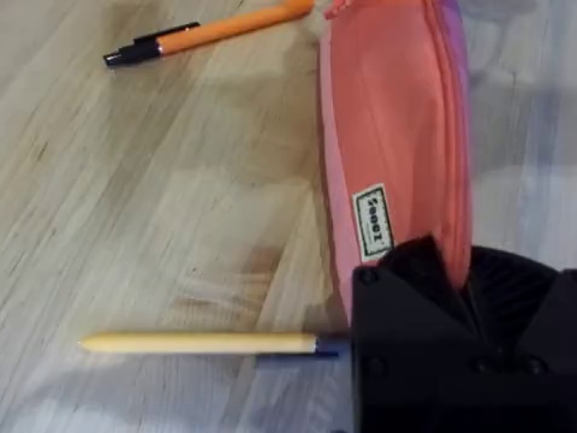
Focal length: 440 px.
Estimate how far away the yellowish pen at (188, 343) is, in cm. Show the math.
Real span ~ 11.7 cm
Edges: (78, 343), (316, 343)
Span in the image = 316 - 78 = 238 px
Depth = focal length * real span / span in the image = 440 * 11.7 / 238 = 21.6 cm
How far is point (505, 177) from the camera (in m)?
0.30
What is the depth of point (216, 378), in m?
0.22
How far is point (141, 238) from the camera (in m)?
0.24
